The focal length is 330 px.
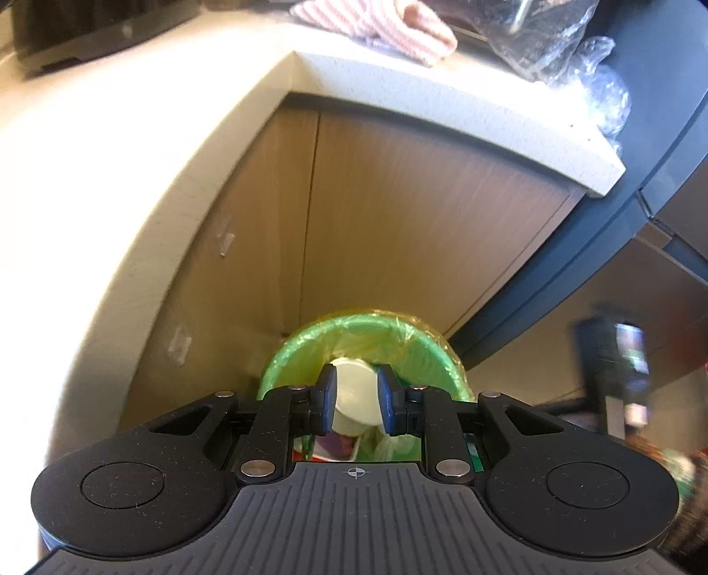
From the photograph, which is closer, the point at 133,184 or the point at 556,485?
the point at 556,485

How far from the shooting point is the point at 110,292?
0.104 meters

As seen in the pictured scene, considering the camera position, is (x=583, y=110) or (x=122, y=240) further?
(x=583, y=110)

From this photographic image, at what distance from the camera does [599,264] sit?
0.404m

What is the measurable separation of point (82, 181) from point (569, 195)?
0.528 metres

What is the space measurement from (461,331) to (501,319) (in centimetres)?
14.8

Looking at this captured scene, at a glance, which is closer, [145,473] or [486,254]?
[145,473]

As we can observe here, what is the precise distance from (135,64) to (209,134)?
0.219m

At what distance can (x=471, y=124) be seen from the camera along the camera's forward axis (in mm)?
317

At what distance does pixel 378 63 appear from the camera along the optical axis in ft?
0.896

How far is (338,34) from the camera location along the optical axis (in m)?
0.316

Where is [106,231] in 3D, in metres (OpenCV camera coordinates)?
(-0.110, -0.028, 0.113)

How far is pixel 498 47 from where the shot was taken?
1.121 ft

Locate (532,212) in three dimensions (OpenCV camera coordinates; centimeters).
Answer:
(25.7, -12.1, 42.4)

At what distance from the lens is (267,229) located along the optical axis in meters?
0.420

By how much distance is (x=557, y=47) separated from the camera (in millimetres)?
316

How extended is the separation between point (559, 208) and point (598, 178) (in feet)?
0.267
